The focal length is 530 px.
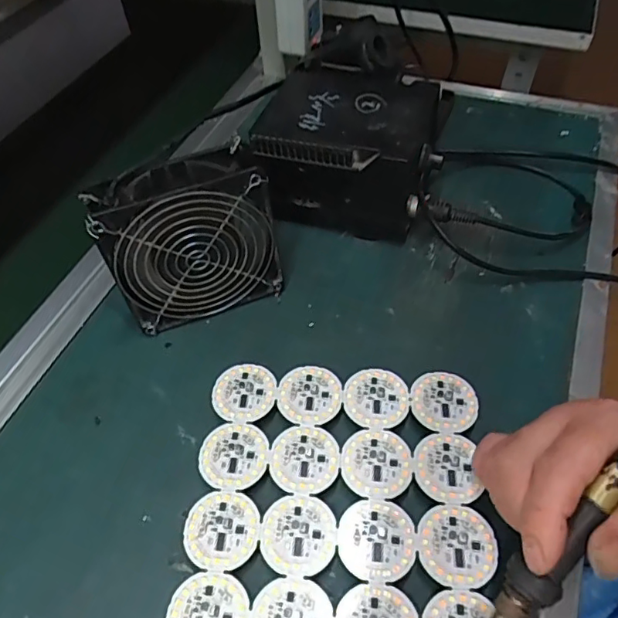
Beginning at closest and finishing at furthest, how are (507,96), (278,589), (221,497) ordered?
(278,589)
(221,497)
(507,96)

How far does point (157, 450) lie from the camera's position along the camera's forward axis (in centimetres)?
36.2

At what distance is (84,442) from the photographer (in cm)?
36.9

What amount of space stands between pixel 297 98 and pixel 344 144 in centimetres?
7.8

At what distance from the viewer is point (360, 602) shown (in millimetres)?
283

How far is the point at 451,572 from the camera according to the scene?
0.290m

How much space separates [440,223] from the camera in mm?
438

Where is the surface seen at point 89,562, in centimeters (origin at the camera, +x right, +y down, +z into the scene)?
(-13.3, 15.4, 32.0)

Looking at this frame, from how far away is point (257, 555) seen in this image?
301mm

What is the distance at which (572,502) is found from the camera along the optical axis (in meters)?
0.226

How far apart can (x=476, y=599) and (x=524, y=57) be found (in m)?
0.731

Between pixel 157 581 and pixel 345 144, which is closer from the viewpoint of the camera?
pixel 157 581

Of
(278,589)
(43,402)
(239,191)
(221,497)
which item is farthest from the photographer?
(43,402)

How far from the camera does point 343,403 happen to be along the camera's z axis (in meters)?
0.356

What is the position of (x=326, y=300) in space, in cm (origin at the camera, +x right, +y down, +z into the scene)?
(1.4, -0.7, 42.9)

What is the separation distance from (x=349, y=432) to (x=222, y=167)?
20.4 cm

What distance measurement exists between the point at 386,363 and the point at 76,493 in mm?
231

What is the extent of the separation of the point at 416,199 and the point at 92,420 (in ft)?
0.998

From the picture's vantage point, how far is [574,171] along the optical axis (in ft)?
1.647

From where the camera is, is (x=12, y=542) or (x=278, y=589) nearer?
(x=278, y=589)

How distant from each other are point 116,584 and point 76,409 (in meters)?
0.130

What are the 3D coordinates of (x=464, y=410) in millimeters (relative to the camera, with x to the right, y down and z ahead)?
(103, 67, 347)

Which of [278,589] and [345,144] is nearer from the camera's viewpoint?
[278,589]
